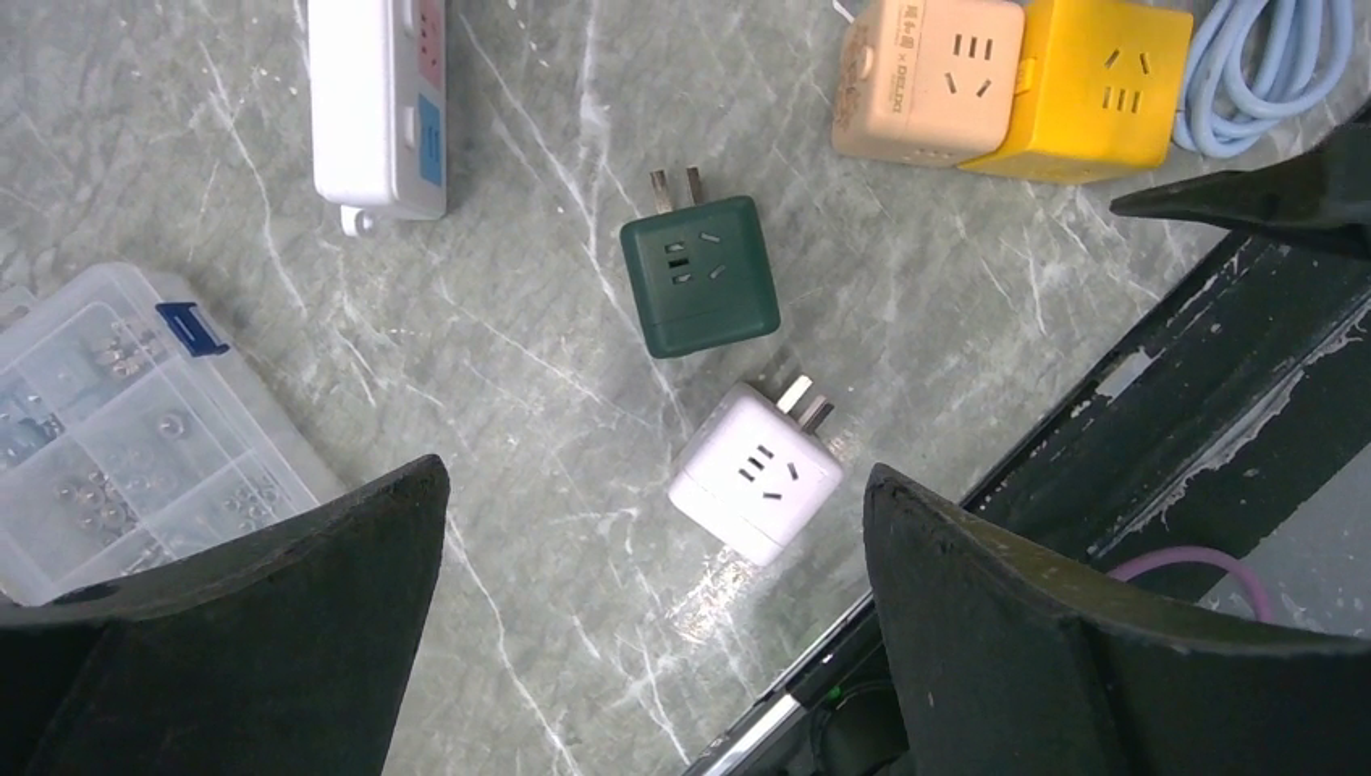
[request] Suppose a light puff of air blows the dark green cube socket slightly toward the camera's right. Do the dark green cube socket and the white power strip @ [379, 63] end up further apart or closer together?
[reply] further apart
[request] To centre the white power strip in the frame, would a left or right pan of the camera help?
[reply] left
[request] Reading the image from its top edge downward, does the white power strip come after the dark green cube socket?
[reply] no
